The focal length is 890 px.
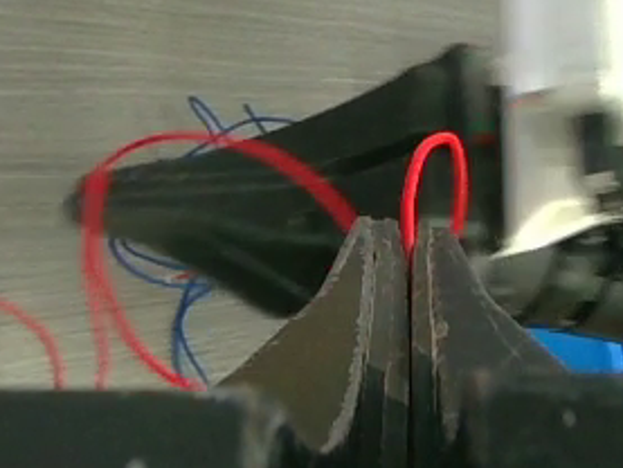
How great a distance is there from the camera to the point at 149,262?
16.83 inches

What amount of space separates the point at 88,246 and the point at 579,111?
270 mm

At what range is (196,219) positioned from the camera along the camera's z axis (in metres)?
0.27

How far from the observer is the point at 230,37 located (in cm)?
47.2

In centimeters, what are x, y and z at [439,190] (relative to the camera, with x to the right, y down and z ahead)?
(3.3, -1.1, 22.7)

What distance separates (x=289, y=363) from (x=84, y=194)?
8.03 inches

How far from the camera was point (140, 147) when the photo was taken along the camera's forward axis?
0.43 m

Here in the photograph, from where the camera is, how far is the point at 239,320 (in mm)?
452

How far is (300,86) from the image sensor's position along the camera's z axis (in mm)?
497

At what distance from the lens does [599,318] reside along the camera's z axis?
0.28m

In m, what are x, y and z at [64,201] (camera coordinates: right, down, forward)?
(-0.107, -0.015, 0.404)

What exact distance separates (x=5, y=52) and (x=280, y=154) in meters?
0.19

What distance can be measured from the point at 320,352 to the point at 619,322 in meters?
0.22

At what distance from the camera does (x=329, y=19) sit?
0.52m

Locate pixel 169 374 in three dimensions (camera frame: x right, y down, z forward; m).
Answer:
(-0.063, 0.063, 0.425)

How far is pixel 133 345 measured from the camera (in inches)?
16.37

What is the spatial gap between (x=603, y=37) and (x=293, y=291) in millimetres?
131

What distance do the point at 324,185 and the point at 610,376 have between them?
8.56 inches
